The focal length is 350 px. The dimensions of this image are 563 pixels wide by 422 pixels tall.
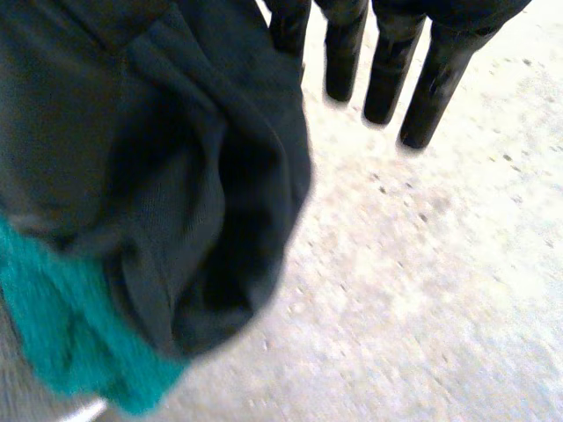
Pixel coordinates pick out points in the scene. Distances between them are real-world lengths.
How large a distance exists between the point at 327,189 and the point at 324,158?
0.163ft

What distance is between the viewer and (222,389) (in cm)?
63.8

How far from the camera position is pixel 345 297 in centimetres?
56.9

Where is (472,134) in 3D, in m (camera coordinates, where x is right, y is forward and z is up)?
(0.284, 0.503, 0.107)

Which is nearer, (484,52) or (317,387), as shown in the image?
(484,52)

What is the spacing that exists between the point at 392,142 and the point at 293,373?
42.2cm

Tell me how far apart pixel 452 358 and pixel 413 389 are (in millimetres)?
82

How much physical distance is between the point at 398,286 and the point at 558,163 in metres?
0.283

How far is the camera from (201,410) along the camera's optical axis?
652mm

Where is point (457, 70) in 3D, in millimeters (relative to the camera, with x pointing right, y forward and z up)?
(57, 110, 44)

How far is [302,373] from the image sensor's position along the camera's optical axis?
1.962 ft

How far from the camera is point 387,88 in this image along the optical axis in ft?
0.446

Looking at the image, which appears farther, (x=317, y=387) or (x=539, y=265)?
(x=317, y=387)

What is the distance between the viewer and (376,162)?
53.8 centimetres

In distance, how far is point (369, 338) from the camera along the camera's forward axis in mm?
566

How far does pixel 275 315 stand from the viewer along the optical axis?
1.965 ft

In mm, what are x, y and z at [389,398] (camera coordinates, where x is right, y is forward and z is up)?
(183, 568, -315)

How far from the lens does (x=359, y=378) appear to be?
0.576m

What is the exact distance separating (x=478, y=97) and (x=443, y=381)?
0.440 meters

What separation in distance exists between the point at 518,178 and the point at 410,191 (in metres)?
0.149
